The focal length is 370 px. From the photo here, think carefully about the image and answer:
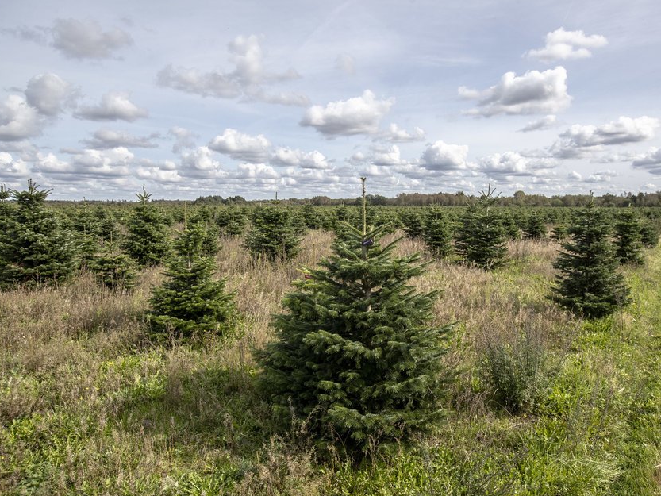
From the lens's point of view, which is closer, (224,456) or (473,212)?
(224,456)

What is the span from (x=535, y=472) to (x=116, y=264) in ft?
33.0

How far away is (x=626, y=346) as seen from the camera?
7.13 metres

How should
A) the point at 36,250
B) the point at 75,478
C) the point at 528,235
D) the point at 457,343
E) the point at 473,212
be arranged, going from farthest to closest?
1. the point at 528,235
2. the point at 473,212
3. the point at 36,250
4. the point at 457,343
5. the point at 75,478

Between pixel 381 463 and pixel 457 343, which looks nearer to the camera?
pixel 381 463

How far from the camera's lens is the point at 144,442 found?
4.02 m

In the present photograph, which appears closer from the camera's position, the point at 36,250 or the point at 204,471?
the point at 204,471

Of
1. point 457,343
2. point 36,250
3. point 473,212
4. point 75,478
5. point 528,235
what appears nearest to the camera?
point 75,478

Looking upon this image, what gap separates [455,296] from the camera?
939cm

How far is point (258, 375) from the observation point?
5266 mm

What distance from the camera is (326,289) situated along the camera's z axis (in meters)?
4.22

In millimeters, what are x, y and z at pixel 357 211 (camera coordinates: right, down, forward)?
(2046, -2718, 27484)

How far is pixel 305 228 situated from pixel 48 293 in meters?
13.5

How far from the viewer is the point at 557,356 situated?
6.43 meters

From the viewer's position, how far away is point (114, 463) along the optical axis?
3774mm

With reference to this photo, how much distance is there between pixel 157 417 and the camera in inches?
185

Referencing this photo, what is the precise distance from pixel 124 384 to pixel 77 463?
1.61 metres

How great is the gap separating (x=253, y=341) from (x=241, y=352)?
0.44 meters

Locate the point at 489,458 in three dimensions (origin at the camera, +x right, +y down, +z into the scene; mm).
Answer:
(1709, 2264, 3873)

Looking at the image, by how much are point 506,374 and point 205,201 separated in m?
51.1

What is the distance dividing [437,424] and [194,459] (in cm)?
264

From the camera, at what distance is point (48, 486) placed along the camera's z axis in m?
3.43

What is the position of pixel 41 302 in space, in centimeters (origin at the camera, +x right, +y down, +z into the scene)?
(-627, 120, 807)
